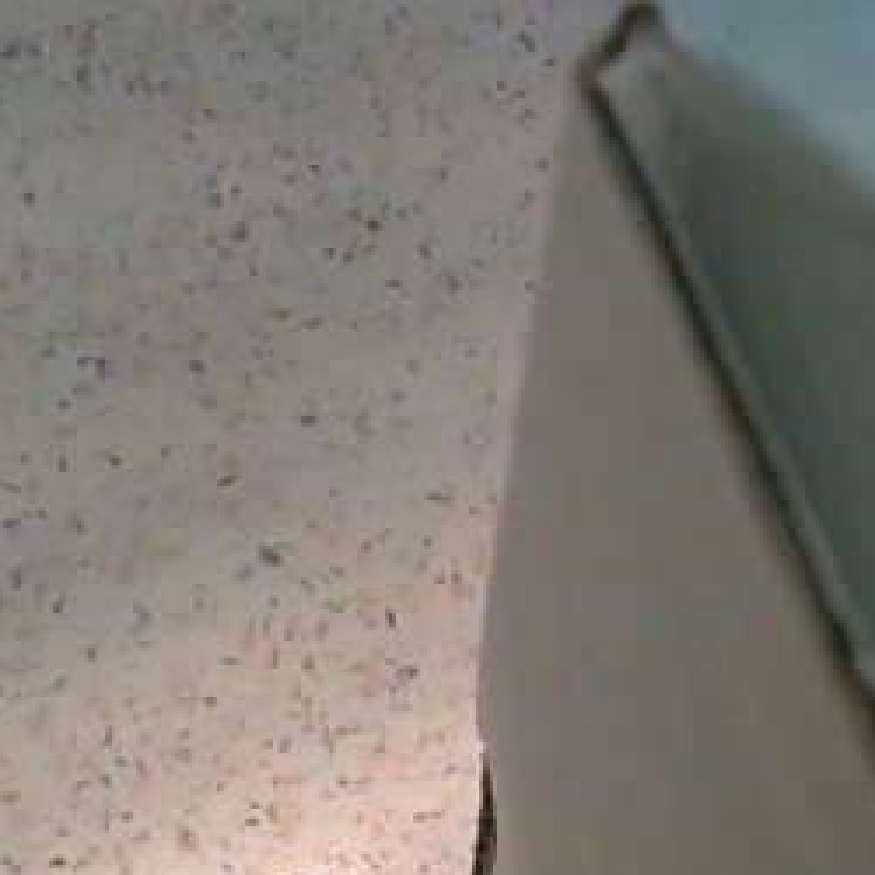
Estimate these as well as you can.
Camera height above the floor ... 21.7 cm
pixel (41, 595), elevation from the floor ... 0.0 cm
